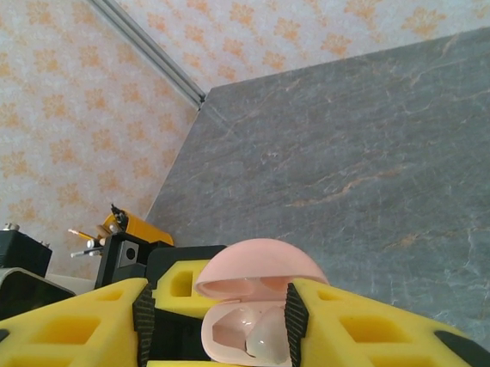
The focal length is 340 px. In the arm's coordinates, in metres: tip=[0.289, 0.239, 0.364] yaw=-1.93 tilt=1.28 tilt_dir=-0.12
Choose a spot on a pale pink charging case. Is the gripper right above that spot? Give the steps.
Pale pink charging case: at (248, 277)
Where the gripper would land: (281, 325)
Gap right in the image ~ -0.001 m
Gap up in the image ~ 0.011 m
Image right, in the arm's axes = (cos(yaw), sin(yaw)) = (cos(-1.93), sin(-1.93)) = (-0.352, -0.936)
Image up, in the arm's axes = (-sin(yaw), cos(yaw)) = (0.936, -0.352)
Move = gap right * image right + gap up * image up = -0.001 * (-0.352, -0.936) + 0.011 * (0.936, -0.352) = (0.011, -0.003) m
New position = tip + move = (0.289, 0.239) + (0.011, -0.003) = (0.300, 0.236) m
Distance to move = sqrt(0.011**2 + (-0.003)**2) = 0.011 m
Lined up (within 0.02 m)? 0.011 < 0.02, so yes
